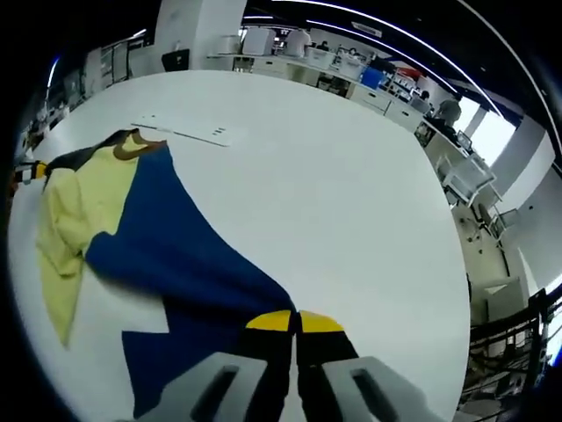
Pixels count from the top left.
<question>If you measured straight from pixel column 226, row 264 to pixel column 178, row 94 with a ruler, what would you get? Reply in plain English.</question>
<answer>The distance separating pixel column 226, row 264 and pixel column 178, row 94 is roughly 0.563 metres.</answer>
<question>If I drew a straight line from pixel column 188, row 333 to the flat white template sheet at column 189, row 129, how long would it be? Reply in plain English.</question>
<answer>Measured point to point, pixel column 188, row 333 and the flat white template sheet at column 189, row 129 are 0.309 metres apart.</answer>
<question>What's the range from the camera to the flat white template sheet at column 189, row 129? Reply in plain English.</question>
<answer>The scene depth at the flat white template sheet at column 189, row 129 is 0.258 metres.</answer>
